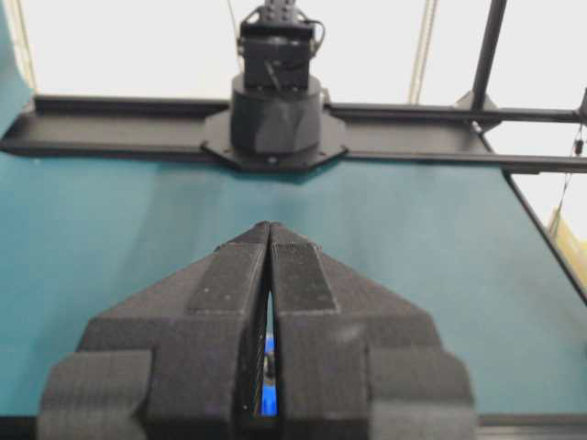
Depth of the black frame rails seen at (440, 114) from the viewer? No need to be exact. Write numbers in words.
ninety-three centimetres
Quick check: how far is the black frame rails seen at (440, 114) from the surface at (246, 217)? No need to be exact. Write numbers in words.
forty-three centimetres
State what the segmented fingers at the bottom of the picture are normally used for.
They are normally used for grasping and holding objects.
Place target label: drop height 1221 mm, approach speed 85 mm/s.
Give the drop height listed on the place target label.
The drop height listed is 1221 mm.
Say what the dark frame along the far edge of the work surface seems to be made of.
It seems to be made of metal.
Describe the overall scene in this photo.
A dark, segmented gripper points forward over a teal work surface, with a small blue object partly hidden behind its fingers. At the far side, a black cylindrical mount is fixed to a dark frame along the edge of the surface. The background beyond the frame is very bright.
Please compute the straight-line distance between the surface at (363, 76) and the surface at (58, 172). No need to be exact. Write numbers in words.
seventy-three centimetres
